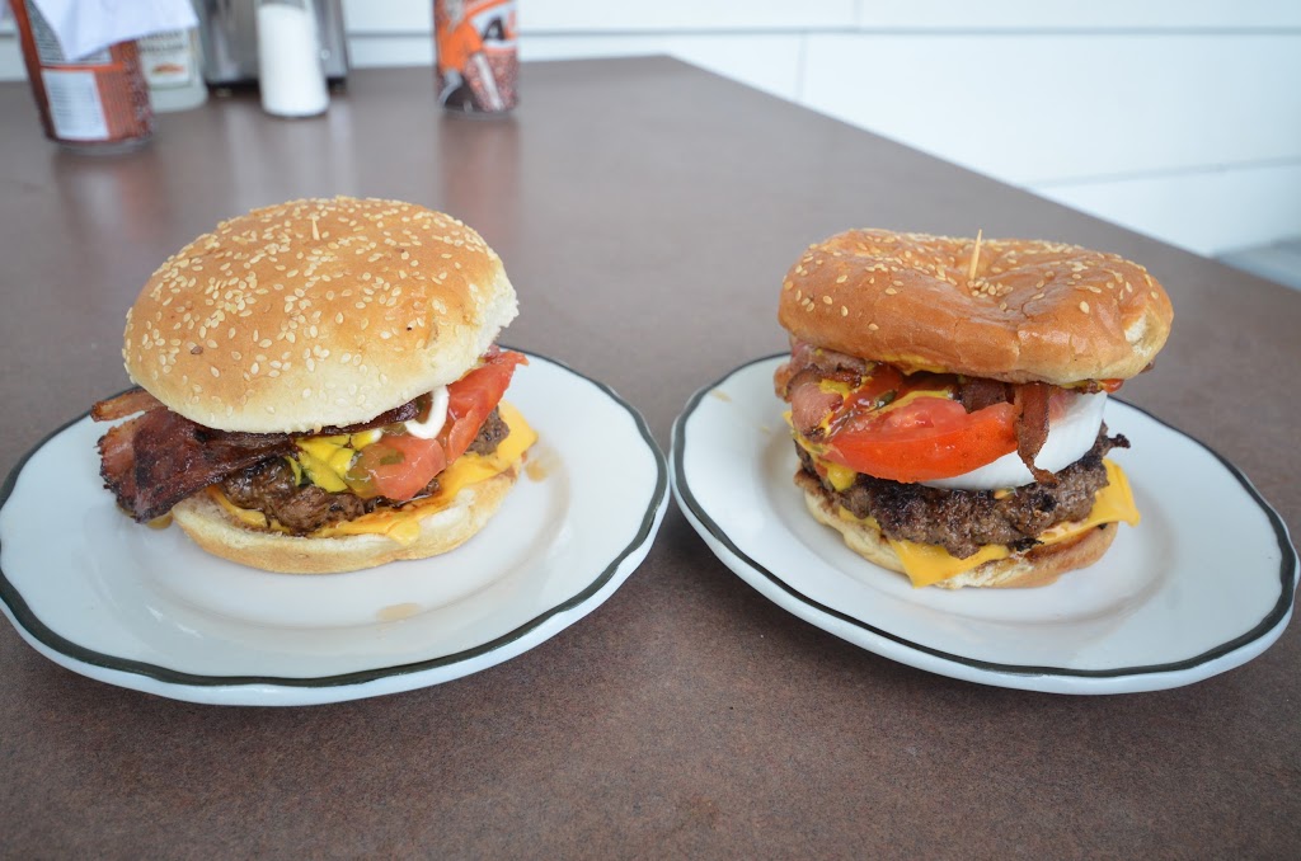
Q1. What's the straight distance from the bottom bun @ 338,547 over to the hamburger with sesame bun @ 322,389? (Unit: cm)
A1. 5.1cm

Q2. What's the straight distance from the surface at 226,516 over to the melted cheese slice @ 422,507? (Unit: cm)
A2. 5.9cm

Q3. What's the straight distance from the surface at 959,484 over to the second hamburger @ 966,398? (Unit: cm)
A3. 2.8cm

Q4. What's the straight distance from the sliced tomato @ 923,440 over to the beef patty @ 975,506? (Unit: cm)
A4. 3.2cm

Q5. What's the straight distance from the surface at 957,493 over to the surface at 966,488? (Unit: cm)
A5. 0.4cm

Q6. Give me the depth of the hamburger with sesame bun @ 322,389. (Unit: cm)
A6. 31.9cm

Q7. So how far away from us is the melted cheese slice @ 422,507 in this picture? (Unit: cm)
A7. 34.7cm

